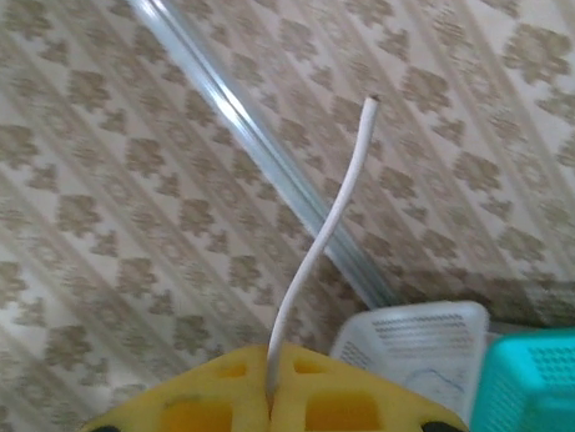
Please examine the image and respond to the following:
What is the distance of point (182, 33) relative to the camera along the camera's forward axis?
0.80 meters

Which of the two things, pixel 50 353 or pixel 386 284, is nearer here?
pixel 50 353

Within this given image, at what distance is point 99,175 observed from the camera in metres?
0.74

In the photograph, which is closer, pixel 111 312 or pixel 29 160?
pixel 29 160

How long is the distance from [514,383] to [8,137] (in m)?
0.77

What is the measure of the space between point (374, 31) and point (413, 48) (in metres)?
0.05

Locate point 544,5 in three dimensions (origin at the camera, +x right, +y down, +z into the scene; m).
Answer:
(0.241, -0.197, 0.453)

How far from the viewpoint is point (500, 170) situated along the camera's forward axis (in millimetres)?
630

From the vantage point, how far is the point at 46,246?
698 millimetres

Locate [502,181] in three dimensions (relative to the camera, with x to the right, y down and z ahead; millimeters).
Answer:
(277, -45, 641)

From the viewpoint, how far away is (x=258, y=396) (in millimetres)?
73

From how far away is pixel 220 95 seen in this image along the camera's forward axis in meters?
0.84

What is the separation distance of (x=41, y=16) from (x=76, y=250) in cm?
35.8

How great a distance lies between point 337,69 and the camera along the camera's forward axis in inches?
26.40

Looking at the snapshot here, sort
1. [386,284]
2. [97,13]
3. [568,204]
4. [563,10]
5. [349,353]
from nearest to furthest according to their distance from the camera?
[563,10] → [568,204] → [97,13] → [349,353] → [386,284]

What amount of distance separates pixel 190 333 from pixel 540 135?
1.952 feet

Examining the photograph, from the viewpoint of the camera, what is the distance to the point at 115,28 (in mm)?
763

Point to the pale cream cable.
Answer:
[324,234]
